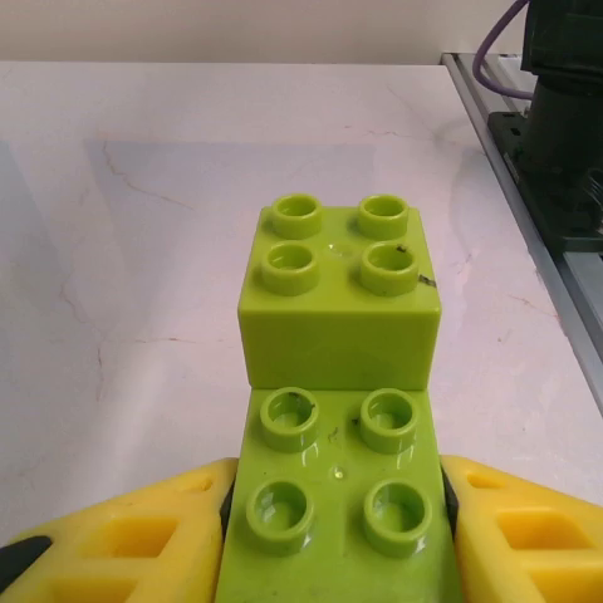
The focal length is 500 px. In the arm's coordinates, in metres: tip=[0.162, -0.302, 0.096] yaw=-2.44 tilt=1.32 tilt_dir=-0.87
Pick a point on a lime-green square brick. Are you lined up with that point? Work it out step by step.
Lime-green square brick: pixel (337, 295)
Where the gripper would land if lowered straight down: (340, 484)
Gap right in the image ≈ 0.000 m
Gap up in the image ≈ 0.009 m
Image right, in the arm's axes = (cos(yaw), sin(yaw)) = (cos(-2.44), sin(-2.44)) = (-0.764, -0.645)
Image up, in the arm's axes = (-sin(yaw), cos(yaw)) = (0.645, -0.764)
Move = gap right * image right + gap up * image up = 0.000 * (-0.764, -0.645) + 0.009 * (0.645, -0.764) = (0.006, -0.007) m
New position = tip + move = (0.162, -0.302) + (0.006, -0.007) = (0.168, -0.309) m
Length of the move = sqrt(0.006^2 + (-0.007)^2) = 0.009 m
Lined up (within 0.02 m)? 0.009 < 0.02, so yes
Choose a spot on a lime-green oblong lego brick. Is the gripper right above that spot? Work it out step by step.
Lime-green oblong lego brick: pixel (337, 484)
Where the gripper would land if lowered straight down: (340, 484)
Gap right in the image ≈ 0.000 m
Gap up in the image ≈ -0.011 m
Image right, in the arm's axes = (cos(yaw), sin(yaw)) = (cos(-2.44), sin(-2.44)) = (-0.764, -0.645)
Image up, in the arm's axes = (-sin(yaw), cos(yaw)) = (0.645, -0.764)
Move = gap right * image right + gap up * image up = 0.000 * (-0.764, -0.645) + (-0.011) * (0.645, -0.764) = (-0.007, 0.008) m
New position = tip + move = (0.162, -0.302) + (-0.007, 0.008) = (0.155, -0.294) m
Length of the move = sqrt((-0.007)^2 + 0.008^2) = 0.011 m
Lined up (within 0.02 m)? 0.011 < 0.02, so yes
